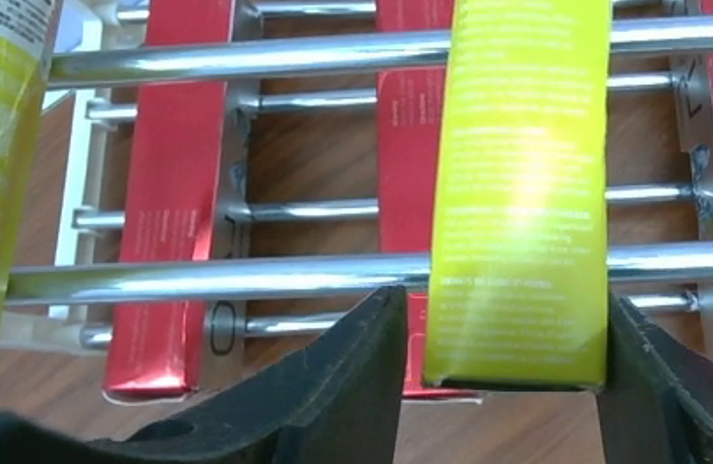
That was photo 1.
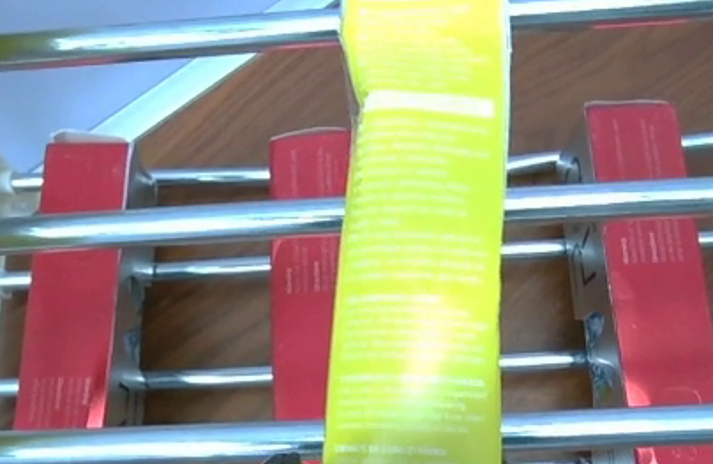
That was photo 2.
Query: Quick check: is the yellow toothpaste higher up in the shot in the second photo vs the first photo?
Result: no
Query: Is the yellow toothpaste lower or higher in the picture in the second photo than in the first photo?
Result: lower
